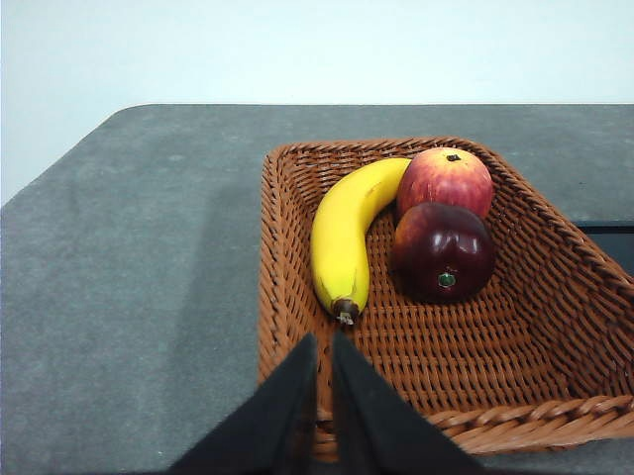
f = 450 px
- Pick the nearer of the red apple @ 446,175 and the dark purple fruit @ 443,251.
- the dark purple fruit
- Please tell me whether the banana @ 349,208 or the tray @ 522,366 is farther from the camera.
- the banana
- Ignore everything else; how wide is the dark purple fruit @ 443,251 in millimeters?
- approx. 62 mm
